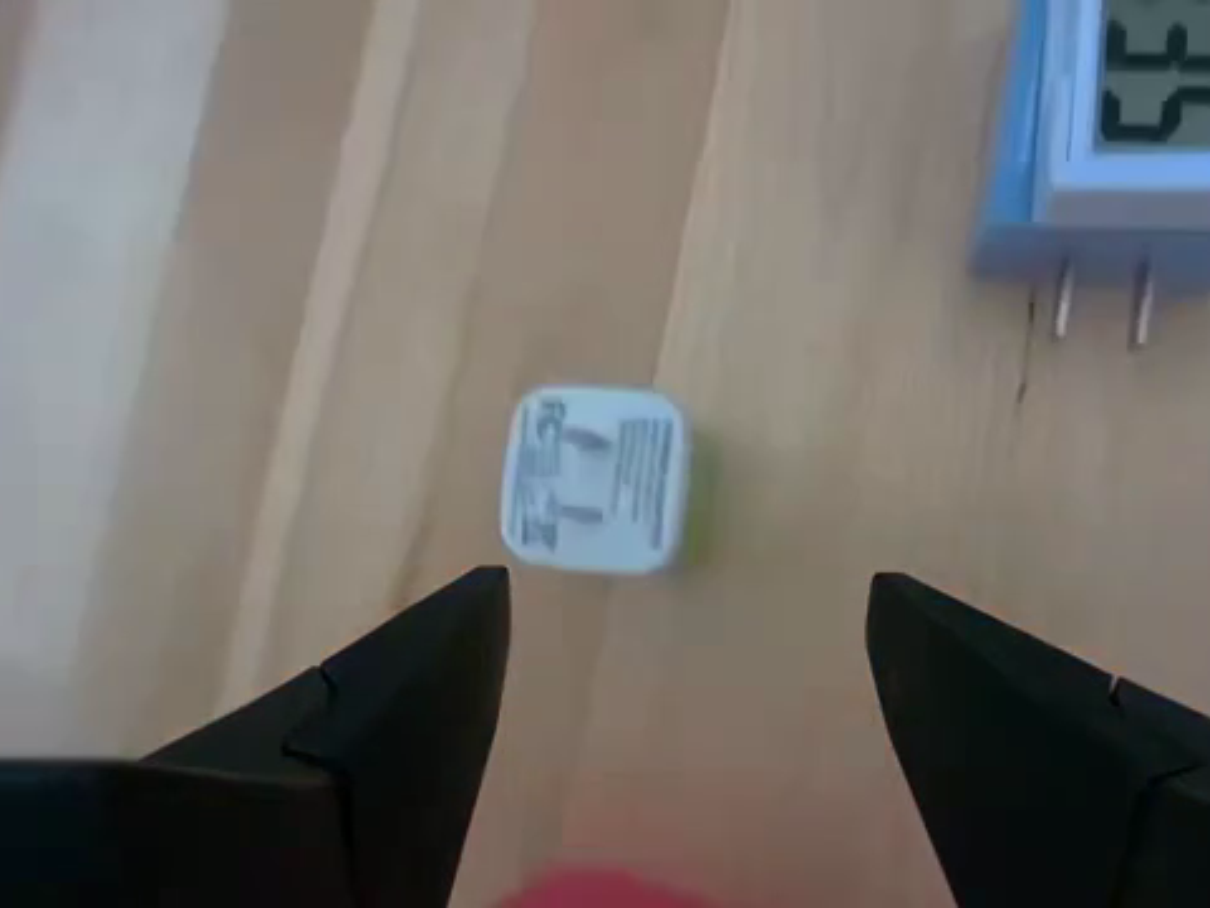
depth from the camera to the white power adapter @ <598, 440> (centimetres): 14.2
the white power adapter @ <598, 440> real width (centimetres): 3.3
